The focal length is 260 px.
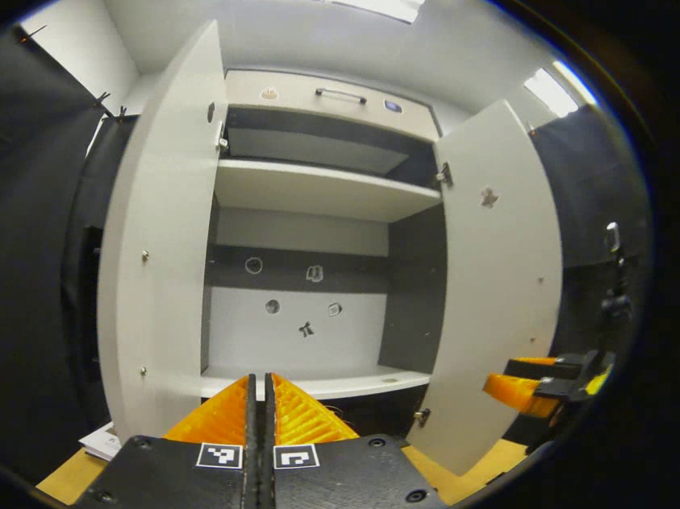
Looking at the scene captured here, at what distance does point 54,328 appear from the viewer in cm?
35.7

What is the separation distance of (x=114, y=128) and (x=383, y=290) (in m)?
1.054

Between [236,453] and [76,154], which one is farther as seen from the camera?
[76,154]

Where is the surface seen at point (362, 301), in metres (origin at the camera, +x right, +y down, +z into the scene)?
(0.044, 0.097, 0.467)

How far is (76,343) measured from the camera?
42.1 centimetres

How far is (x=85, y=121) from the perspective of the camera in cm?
43.2

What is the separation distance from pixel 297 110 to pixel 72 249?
2.534ft

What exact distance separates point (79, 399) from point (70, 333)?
0.910ft

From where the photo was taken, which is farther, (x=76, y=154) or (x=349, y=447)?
(x=76, y=154)

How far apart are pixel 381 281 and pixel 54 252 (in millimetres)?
893

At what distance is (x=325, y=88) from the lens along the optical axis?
31.3 cm

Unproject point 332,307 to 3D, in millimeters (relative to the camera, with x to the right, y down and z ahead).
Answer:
(-10, 105, 446)

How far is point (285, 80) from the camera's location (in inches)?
11.75

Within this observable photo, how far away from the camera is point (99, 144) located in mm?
522

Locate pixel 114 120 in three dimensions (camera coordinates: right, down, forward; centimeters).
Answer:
(-77.6, -60.6, 55.2)

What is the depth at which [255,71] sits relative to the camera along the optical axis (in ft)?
0.938

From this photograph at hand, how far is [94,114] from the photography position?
0.462 meters

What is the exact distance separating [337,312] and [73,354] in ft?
2.683

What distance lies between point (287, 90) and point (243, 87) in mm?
63

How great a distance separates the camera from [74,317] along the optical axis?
1.409 ft
